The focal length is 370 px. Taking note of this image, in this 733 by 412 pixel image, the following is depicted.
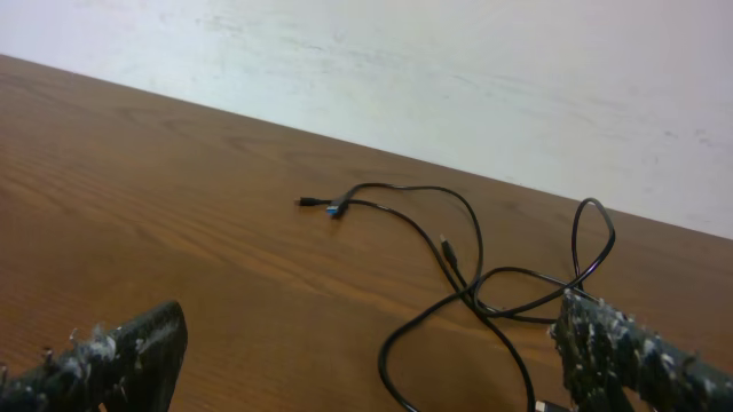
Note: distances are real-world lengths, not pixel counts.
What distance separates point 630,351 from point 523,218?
45.4cm

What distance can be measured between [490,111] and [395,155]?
6.04 inches

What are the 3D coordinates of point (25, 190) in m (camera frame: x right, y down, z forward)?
(-0.349, -0.014, 0.381)

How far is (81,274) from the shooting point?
0.994 ft

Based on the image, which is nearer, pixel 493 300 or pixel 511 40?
pixel 493 300

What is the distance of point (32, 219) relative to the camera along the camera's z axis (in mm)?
348

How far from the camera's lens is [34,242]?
0.325 metres

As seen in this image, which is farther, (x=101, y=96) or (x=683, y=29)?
(x=101, y=96)

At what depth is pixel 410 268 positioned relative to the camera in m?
0.375

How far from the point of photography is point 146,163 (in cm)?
46.3

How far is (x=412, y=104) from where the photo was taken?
54.1 cm

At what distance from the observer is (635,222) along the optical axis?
1.757 ft

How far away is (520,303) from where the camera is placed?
35.7cm

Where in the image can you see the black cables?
(481, 280)

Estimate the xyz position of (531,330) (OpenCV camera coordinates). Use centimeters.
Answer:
(15.1, 11.3, 33.1)

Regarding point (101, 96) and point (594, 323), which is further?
point (101, 96)

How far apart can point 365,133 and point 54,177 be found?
39.6 centimetres

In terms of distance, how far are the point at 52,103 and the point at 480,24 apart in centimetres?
63.6
